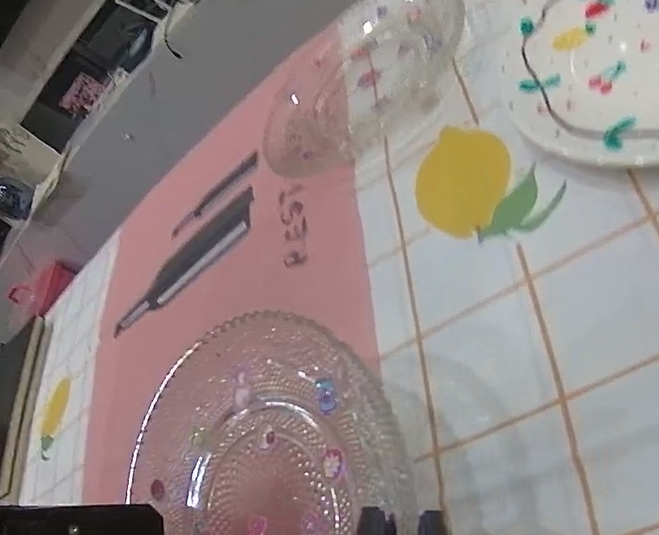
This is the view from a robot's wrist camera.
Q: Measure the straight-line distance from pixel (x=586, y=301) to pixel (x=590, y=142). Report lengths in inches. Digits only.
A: 2.3
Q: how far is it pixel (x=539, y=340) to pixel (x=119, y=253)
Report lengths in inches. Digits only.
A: 17.9
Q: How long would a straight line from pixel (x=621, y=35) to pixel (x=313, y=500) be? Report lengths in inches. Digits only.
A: 8.5
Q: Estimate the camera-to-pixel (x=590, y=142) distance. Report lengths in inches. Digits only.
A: 7.9
